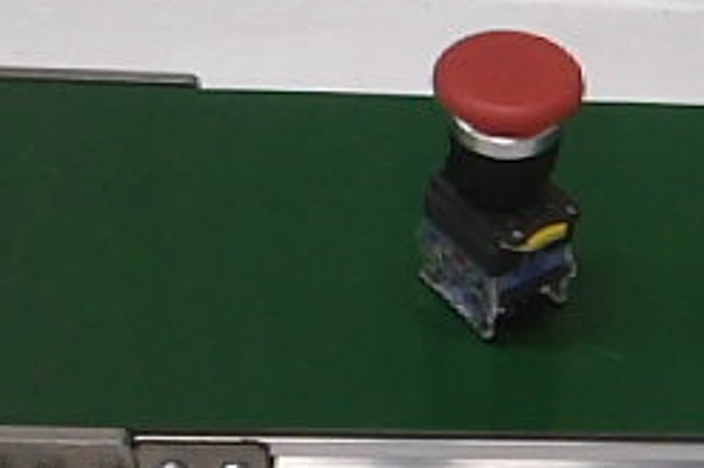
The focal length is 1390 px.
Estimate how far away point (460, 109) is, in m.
0.345
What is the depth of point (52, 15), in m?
0.589
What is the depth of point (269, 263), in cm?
39.9
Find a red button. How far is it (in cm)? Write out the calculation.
Position in the image: (514, 84)
Edge pixels: (434, 85), (582, 85)
Apparent size = 582 − 434 = 148 px
Real size ≈ 3.7 cm
Depth = focal length × real size / apparent size = 1390 × 3.7 / 148 = 34.8 cm
